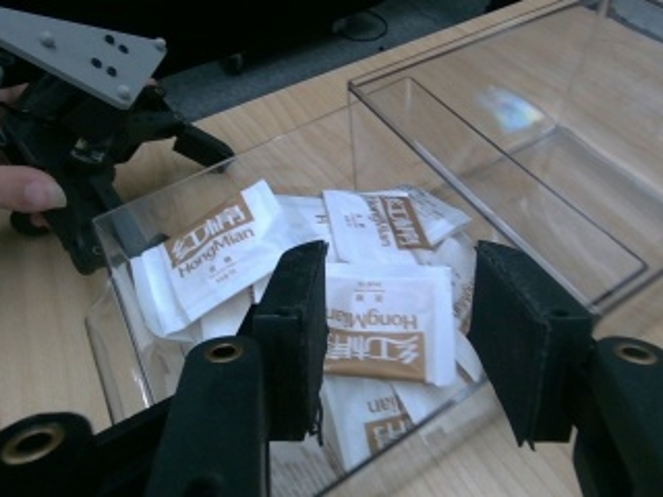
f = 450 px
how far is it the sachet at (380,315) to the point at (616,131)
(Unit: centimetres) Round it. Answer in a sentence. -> A string stretched from the sachet at (380,315) to the point at (616,131) would measure 26 centimeters.
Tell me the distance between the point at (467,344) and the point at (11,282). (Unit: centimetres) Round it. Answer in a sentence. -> From the point at (467,344) to the point at (11,282) it is 29 centimeters.
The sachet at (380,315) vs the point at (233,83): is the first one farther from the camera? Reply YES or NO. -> NO
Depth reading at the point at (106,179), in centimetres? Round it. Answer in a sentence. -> The distance from the camera to the point at (106,179) comes out to 26 centimeters.
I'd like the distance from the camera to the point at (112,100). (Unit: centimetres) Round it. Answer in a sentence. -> The point at (112,100) has a depth from the camera of 22 centimeters.
